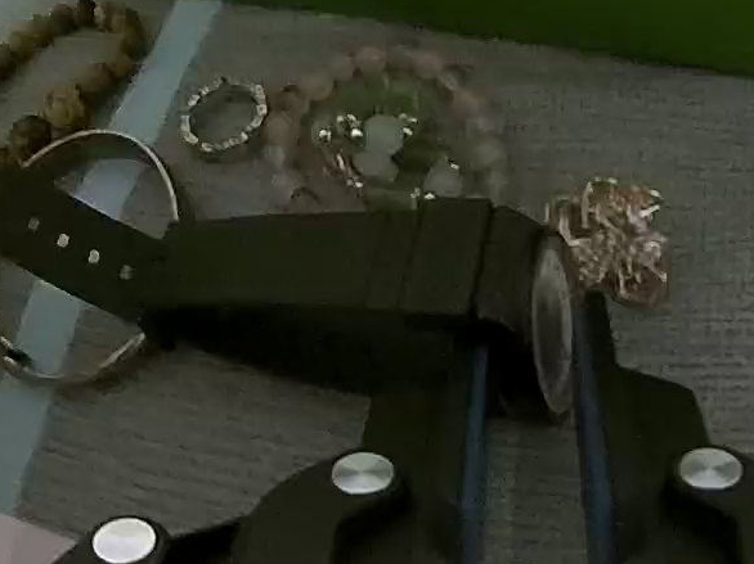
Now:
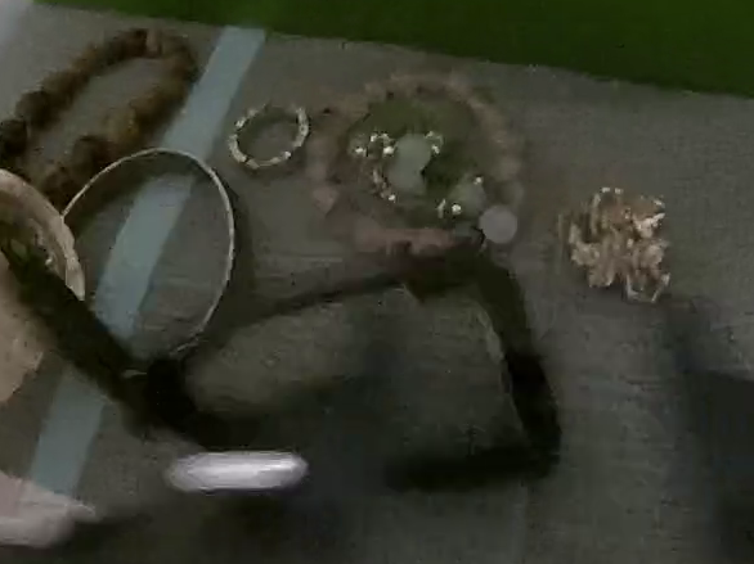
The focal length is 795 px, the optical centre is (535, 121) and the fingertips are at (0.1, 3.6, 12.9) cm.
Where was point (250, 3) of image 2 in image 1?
out of view
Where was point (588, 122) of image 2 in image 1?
[574, 104]
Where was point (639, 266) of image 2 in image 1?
[634, 263]
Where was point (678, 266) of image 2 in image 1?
[676, 262]
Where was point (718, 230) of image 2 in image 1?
[716, 221]
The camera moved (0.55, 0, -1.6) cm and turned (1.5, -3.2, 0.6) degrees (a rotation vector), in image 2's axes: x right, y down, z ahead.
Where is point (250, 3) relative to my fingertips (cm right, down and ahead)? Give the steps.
Match in image 1: out of view, so can't triangulate
Estimated depth ≈ 21.5 cm
Right of the camera ≈ -8.1 cm
Down from the camera ≈ -3.4 cm
Offset = (right, down, depth) − fingertips = (-8.1, -3.4, 21.5) − (0.1, 3.6, 12.9) = (-8.2, -7.0, 8.6) cm
If I closed now, would that point be between the fingertips? no
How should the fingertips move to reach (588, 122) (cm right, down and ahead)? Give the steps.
Match in image 1: (574, 104)
Lens distortion: small
Corrected for the turn = (574, 104) rotated by (-1.5, 3.2, -0.6) degrees = (619, 124)
Disparity in x = 619 − 588 = 31 px
Pixels from centre = 619 − 535 = 84 px
Depth = (focal length × move right − pixels from centre × move ahead) ÷ disparity = (795 × 0.55 − 84 × (-1.6)) ÷ 31 = (437.25 − (-134.4)) ÷ 31 = 571.65 ÷ 31 = 18.4 cm
Right of the camera = (x − centre x) × depth ÷ focal length = (588 − 535) × 18.4 ÷ 795 = 1.2 cm
Down from the camera = (y − centre y) × depth ÷ focal length = (122 − 121) × 18.4 ÷ 795 = 0.0 cm
Offset = (right, down, depth) − fingertips = (1.2, 0.0, 18.4) − (0.1, 3.6, 12.9) = (1.1, -3.6, 5.5) cm
If I closed now, would that point be between the fingertips? no
